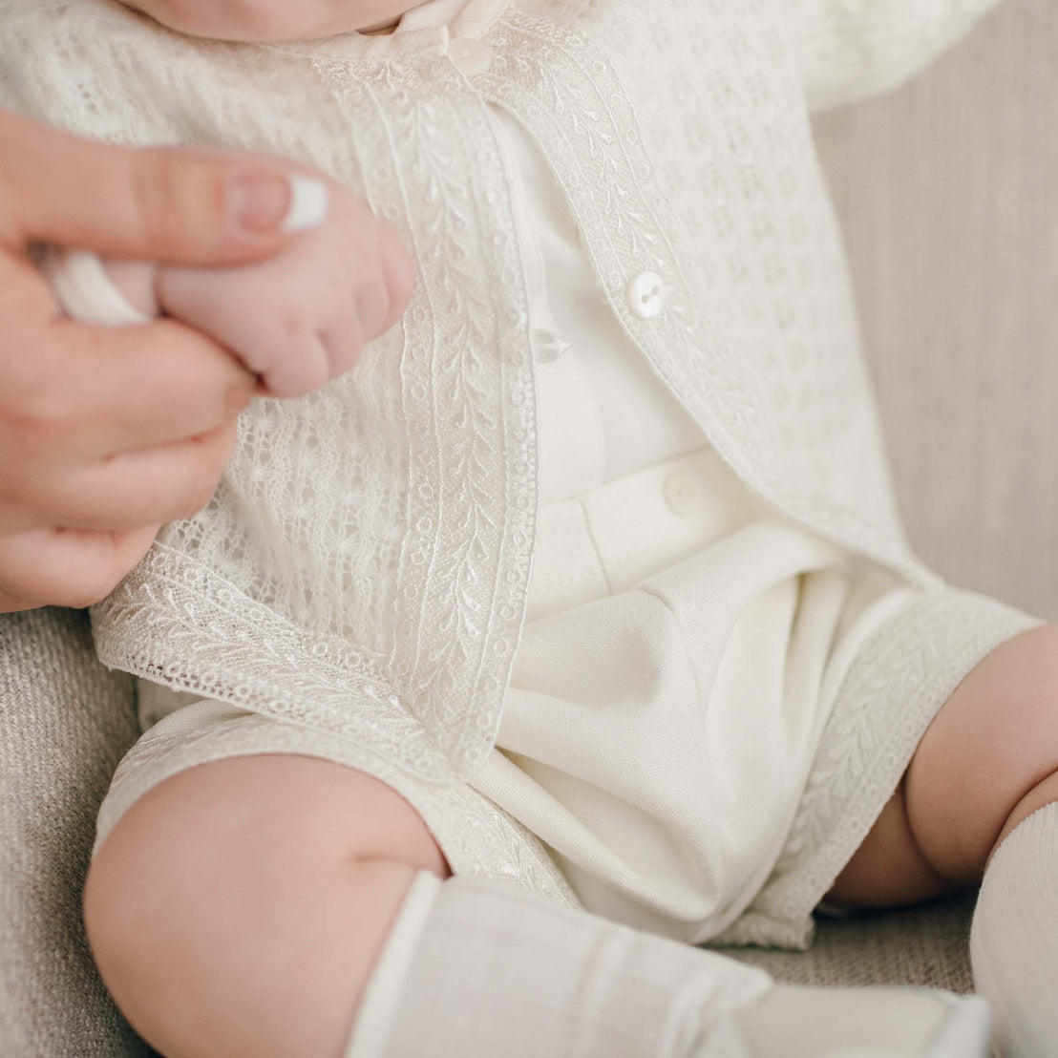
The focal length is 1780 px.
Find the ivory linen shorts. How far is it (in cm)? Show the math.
Location: (667, 714)
Endpoints: (103, 810), (1036, 619)
Apparent size = √((1036 - 103)² + (810 - 619)²) = 952 px
Physical size ≈ 24.0 cm
Depth = focal length · physical size / apparent size = 1780 · 24.0 / 952 = 44.9 cm
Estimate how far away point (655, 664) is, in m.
0.433
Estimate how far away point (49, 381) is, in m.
0.346
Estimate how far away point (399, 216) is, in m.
0.423
